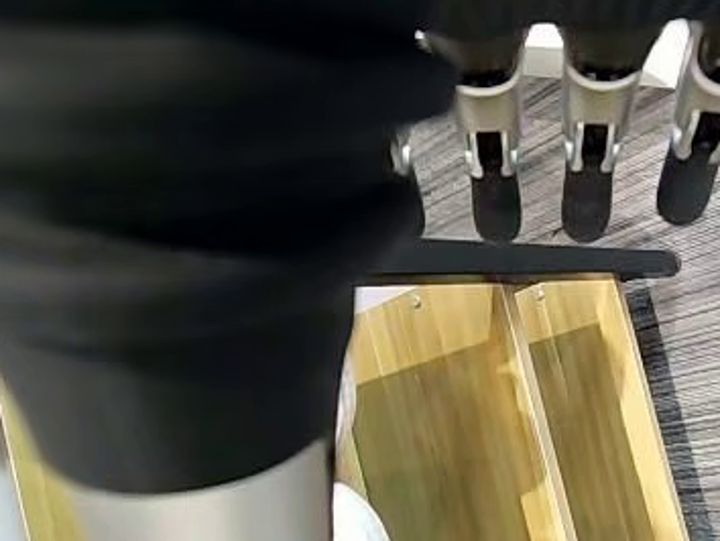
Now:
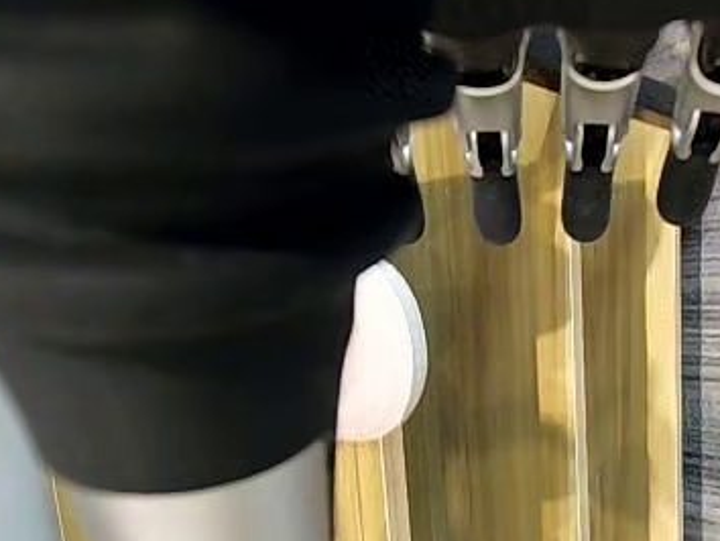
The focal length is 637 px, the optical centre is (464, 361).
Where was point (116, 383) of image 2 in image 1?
on the gripper
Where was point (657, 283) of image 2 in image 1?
[633, 410]
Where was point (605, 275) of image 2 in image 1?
[582, 412]
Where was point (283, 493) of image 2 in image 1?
on the gripper
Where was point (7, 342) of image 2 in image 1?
on the gripper
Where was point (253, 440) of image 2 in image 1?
on the gripper
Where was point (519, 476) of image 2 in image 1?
out of view
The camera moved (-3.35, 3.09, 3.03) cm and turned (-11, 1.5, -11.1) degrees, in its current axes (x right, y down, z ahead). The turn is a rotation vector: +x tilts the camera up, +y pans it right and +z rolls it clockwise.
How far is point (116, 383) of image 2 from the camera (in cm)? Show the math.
Match in image 1: it moves with the camera, so can't triangulate
Estimated depth ~ 4.7 cm
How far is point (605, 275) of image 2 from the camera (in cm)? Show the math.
Match in image 1: (582, 412)
Lens distortion: small
Corrected for the turn = (582, 412) rotated by (11, -1.5, 11.1) degrees = (565, 310)
Disparity in x = 565 - 605 = -40 px
Pixels from centre = 565 - 464 = 101 px
Depth = (focal length * move right - pixels from centre * move ahead) / disparity = (637 * (-3.35) - 101 * 3.03) / (-40) = (-2133.95 - 306.03) / (-40) = -2439.98 / (-40) = 61.0 cm
